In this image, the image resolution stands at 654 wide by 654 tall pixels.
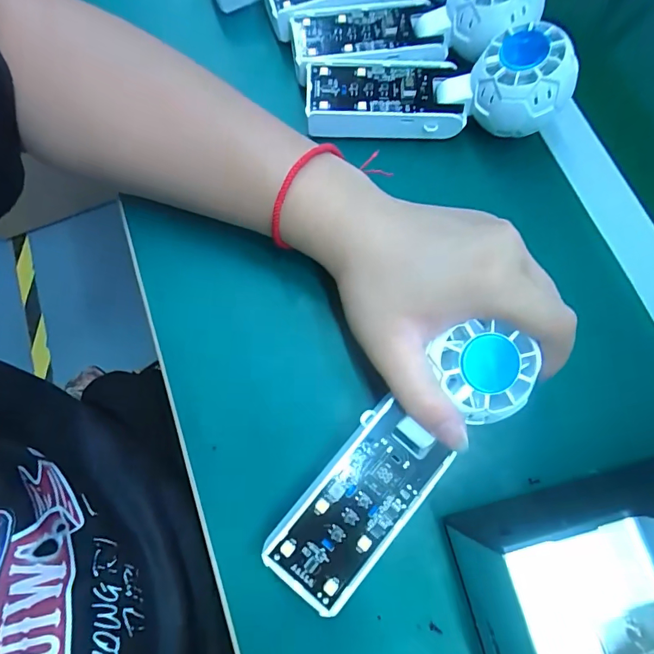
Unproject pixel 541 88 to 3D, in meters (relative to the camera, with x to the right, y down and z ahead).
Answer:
(0.130, -0.144, 0.258)

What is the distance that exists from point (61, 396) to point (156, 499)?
3.95 inches

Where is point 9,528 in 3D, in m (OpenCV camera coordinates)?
(-0.159, 0.101, 0.214)

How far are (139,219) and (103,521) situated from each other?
19.5 cm

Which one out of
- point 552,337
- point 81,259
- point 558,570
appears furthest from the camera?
point 81,259

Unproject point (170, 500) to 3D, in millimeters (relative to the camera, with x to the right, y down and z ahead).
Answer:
(-119, 132, 326)

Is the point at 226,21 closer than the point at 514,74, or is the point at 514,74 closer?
the point at 514,74

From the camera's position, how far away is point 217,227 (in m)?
0.27

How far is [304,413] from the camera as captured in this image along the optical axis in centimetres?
25.6

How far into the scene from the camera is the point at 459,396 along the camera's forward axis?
0.670 feet

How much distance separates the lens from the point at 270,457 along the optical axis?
252 millimetres

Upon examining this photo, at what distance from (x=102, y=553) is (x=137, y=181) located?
0.23 metres

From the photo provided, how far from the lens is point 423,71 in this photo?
28.9cm

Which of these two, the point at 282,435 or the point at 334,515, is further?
the point at 282,435

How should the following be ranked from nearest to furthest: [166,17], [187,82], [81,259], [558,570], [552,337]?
[558,570] → [552,337] → [187,82] → [166,17] → [81,259]

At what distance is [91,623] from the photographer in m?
0.24

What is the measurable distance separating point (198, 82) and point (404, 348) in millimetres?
188

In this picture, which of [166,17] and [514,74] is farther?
[166,17]

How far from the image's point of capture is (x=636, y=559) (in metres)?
0.16

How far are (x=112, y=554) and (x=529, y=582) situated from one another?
23.7 centimetres

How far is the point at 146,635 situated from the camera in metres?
0.27

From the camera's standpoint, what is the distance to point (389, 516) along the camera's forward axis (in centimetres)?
21.3

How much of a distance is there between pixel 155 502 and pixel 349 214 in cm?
24.9
